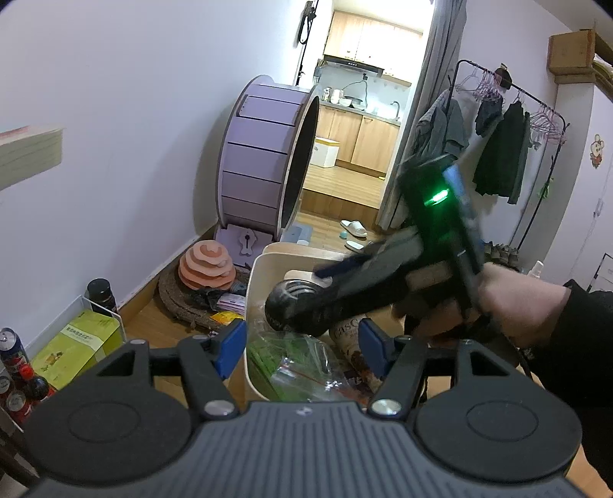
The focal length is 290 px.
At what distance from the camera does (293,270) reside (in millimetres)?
335

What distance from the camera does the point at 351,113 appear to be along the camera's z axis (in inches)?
124.13

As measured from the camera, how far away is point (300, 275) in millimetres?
333

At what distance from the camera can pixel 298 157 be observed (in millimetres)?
1699

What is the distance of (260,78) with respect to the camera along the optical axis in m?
1.07

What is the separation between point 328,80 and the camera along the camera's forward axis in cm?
328.1

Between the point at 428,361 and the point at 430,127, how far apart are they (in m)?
1.85

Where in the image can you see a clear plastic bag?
(295, 356)

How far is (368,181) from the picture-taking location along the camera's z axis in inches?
119.64

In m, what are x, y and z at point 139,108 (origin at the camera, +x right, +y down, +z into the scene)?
(-0.454, -0.413, 0.618)

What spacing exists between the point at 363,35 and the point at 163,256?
3.60 meters

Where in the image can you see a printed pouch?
(350, 341)

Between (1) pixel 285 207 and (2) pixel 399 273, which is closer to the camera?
(2) pixel 399 273

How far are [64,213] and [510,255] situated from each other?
255.7cm

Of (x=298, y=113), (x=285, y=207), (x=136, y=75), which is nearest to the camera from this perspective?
(x=136, y=75)

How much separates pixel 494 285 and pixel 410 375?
15.4 centimetres

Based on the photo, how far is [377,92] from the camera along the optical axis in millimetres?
3333

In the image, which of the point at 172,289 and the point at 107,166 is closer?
the point at 107,166

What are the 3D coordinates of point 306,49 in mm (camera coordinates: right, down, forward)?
(32, -1926, 2133)
